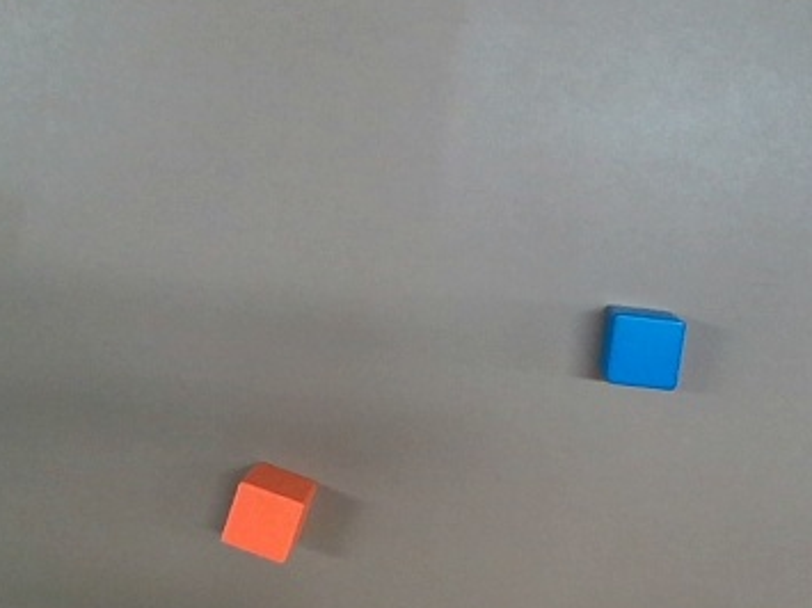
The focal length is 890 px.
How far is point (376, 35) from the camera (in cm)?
62.4
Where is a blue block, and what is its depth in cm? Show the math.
Location: (646, 339)
Opposite edges: (605, 344), (682, 352)
Span in pixels = √((682 - 605)² + (352 - 344)²) = 77 px
Actual span ≈ 5.3 cm
Distance = focal length × actual span / span in pixels = 890 × 5.3 / 77 = 61.3 cm
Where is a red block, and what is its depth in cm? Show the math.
Location: (273, 499)
Opposite edges: (254, 551), (283, 472)
Span in pixels = √((283 - 254)² + (551 - 472)²) = 84 px
Actual span ≈ 6.1 cm
Distance = focal length × actual span / span in pixels = 890 × 6.1 / 84 = 64.6 cm
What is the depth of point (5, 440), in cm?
68.1
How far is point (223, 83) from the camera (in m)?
0.631
